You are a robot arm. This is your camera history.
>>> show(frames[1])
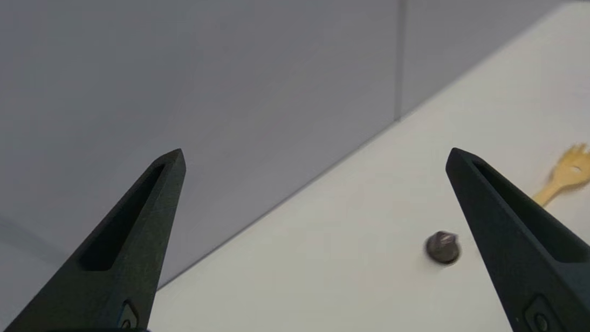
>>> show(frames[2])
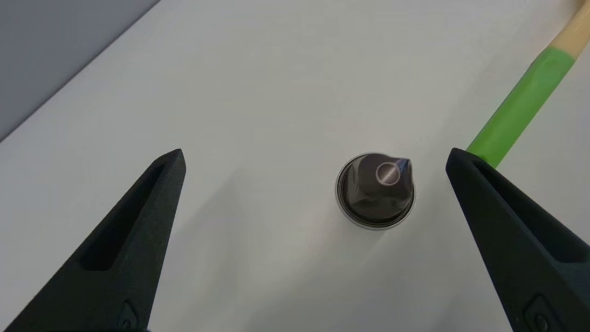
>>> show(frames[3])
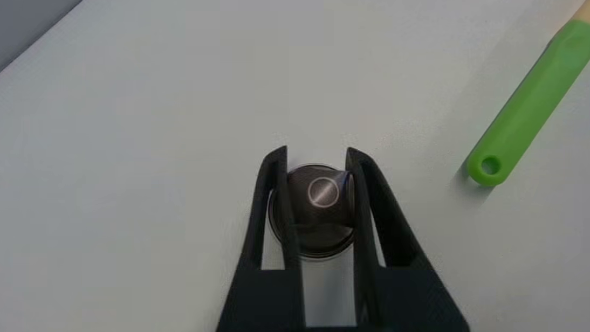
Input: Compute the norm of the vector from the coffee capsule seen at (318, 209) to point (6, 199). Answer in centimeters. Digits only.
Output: 14.0
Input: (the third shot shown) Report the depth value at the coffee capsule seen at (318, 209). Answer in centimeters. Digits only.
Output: 10.6
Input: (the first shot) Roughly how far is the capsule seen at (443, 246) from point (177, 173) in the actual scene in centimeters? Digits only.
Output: 31.7
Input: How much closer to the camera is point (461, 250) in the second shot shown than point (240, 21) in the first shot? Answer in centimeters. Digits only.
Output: 13.4
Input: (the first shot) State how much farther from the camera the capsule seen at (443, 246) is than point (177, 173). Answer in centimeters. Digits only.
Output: 24.1
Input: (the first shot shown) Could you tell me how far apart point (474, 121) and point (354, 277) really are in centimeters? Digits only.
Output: 27.3
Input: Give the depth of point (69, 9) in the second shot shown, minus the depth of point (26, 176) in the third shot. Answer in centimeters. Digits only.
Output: 2.9
